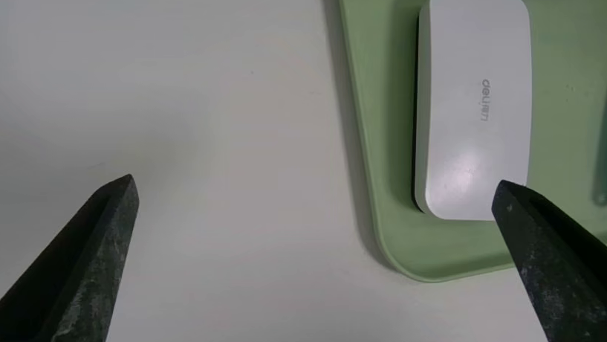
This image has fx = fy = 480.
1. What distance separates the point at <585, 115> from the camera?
315 mm
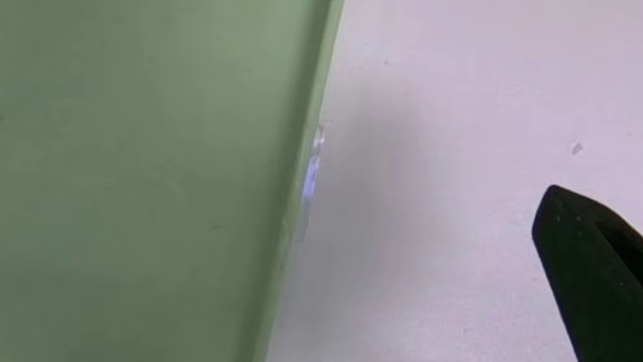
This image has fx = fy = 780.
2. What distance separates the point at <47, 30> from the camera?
201 mm
